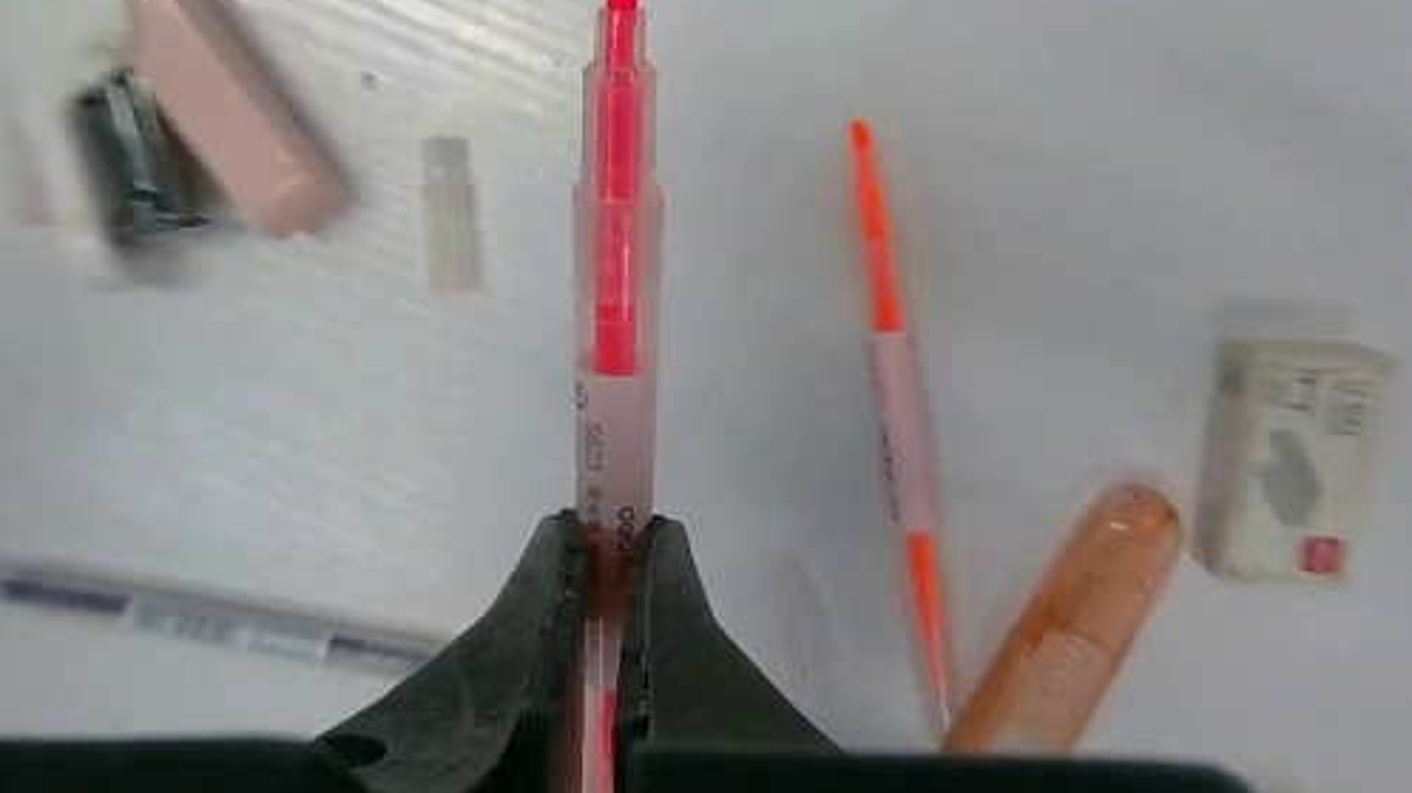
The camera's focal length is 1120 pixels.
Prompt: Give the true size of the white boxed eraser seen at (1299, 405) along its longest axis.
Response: Approx. 5.4cm

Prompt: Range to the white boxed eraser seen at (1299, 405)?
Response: Approx. 24.3cm

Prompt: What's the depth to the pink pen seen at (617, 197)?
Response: Approx. 12.3cm

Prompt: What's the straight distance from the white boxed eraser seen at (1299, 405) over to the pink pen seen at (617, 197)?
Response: Approx. 19.0cm

